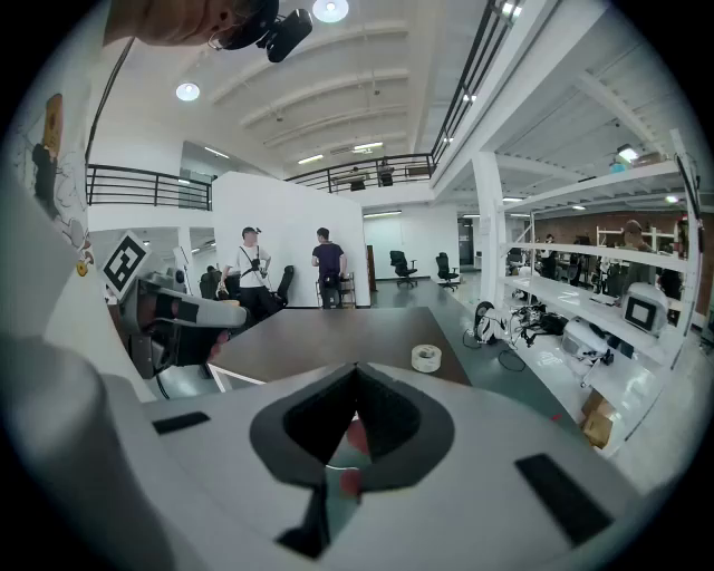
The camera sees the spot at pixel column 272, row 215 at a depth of 11.0 feet.
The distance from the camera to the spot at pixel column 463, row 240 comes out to 21.2 feet.
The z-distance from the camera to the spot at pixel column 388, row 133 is 18.9 feet.
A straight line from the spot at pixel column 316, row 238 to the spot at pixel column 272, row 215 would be 3.9 feet long.
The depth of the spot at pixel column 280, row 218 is 11.0 feet.
